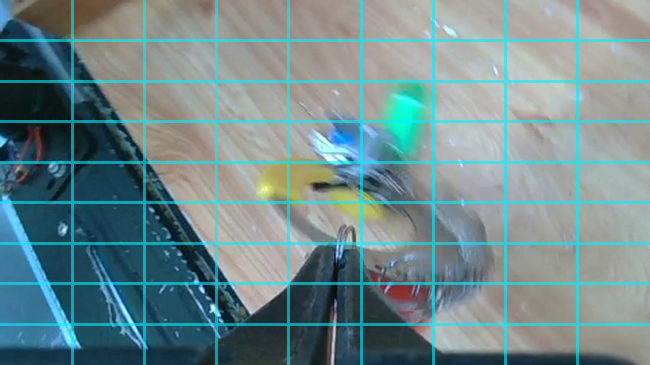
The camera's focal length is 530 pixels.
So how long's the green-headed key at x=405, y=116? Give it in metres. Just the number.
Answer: 0.044
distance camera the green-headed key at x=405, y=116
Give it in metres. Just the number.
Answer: 0.305
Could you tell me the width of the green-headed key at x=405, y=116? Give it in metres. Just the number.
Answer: 0.029
